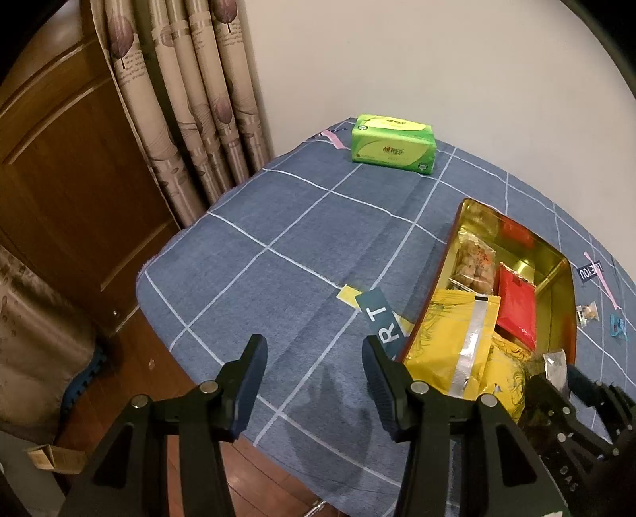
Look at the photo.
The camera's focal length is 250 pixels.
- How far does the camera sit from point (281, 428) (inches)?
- 6.5 inches.
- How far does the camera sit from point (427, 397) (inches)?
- 2.6 inches.
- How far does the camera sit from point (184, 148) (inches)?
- 22.8 inches.
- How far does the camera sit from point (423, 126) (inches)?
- 12.9 inches.
